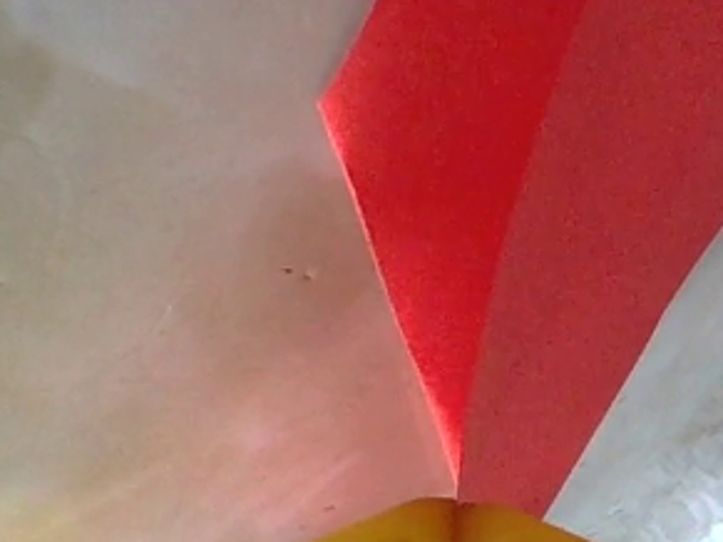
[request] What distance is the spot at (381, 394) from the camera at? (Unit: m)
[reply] 0.125 m, roughly.
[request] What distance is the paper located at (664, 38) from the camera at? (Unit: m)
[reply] 0.106 m, roughly.
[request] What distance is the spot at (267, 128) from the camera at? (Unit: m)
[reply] 0.081 m, roughly.
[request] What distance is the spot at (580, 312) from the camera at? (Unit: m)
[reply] 0.145 m, roughly.
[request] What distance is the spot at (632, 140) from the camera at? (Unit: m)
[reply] 0.118 m, roughly.
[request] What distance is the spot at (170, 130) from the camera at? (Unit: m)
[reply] 0.075 m, roughly.
